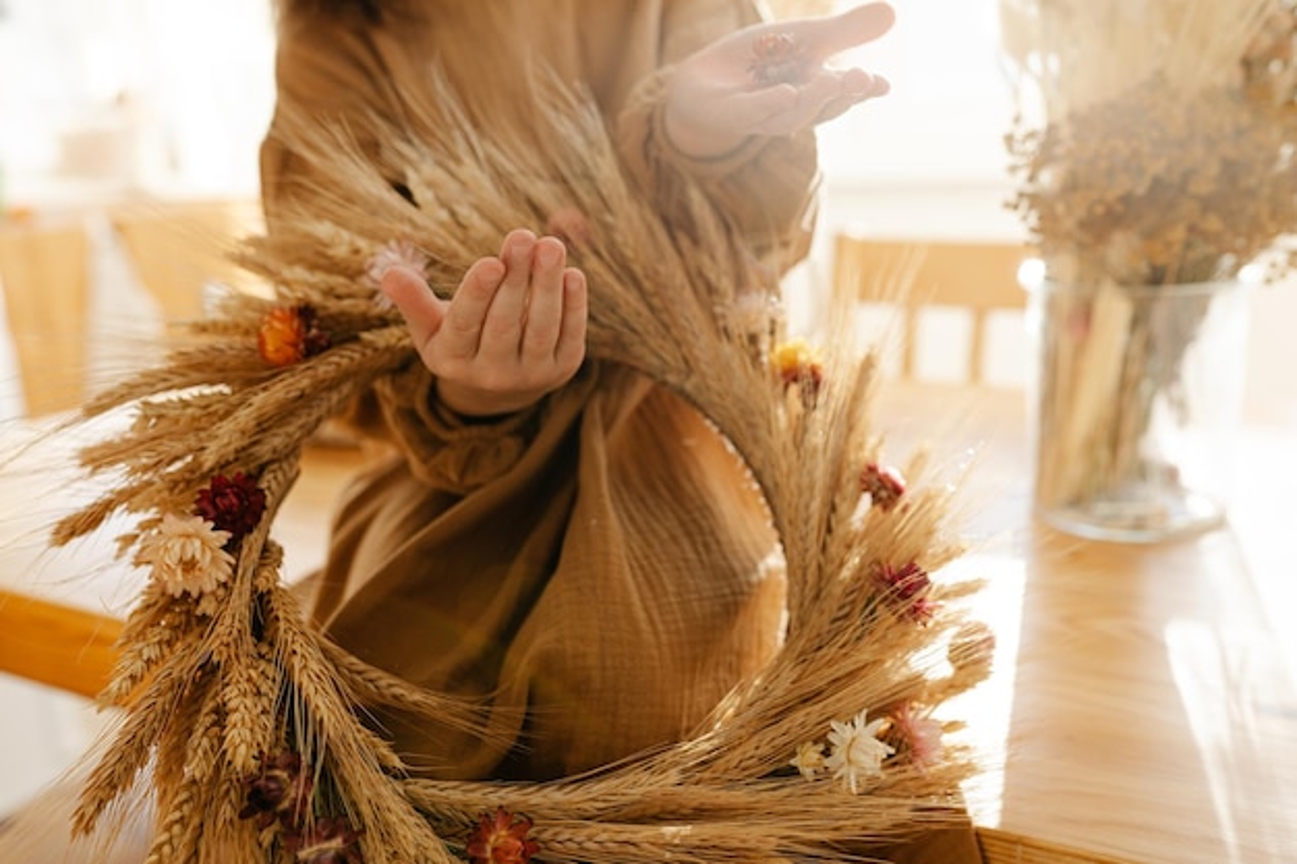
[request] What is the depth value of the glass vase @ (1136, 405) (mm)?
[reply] 1256 mm
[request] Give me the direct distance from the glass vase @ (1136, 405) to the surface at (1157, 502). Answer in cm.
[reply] 8.3 cm
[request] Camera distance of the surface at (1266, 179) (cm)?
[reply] 112.8 cm
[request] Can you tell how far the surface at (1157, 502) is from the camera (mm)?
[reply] 1270 mm
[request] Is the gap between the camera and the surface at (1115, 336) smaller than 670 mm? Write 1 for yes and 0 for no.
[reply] 0
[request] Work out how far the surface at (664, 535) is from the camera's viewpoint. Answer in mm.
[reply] 1006 mm
